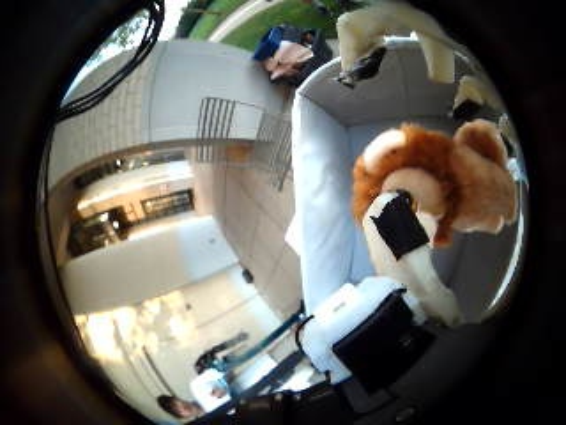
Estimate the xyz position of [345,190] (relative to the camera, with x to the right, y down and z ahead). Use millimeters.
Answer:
(101, -29, 196)

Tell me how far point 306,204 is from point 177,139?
3.690 ft

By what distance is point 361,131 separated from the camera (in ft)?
0.621

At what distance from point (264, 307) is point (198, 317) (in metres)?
1.463

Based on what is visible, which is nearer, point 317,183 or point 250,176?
point 317,183

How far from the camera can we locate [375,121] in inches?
6.41

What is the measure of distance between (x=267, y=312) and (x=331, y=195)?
130.84 inches

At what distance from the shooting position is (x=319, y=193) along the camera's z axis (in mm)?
156

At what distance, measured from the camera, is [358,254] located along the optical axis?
0.796ft

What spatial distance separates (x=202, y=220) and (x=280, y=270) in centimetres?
303.1

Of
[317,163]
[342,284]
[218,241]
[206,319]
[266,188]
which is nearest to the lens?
[317,163]

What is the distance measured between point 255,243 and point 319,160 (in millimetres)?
2278

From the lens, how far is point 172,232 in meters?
3.106

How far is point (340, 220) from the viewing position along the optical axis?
0.193 m

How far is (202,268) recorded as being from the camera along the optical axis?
2.779 m

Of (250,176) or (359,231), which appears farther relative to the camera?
(250,176)

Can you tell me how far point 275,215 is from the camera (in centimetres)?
169.9

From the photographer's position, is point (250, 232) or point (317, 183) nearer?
point (317, 183)

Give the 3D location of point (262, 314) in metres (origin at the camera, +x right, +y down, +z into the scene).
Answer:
(-0.403, 2.317, 2.457)

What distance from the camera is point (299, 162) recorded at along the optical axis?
0.132m

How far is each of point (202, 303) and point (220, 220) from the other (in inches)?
84.31

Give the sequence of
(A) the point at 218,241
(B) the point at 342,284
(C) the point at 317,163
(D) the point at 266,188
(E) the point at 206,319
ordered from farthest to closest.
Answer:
1. (A) the point at 218,241
2. (E) the point at 206,319
3. (D) the point at 266,188
4. (B) the point at 342,284
5. (C) the point at 317,163

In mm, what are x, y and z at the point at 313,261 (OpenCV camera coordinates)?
(43, 68, 165)
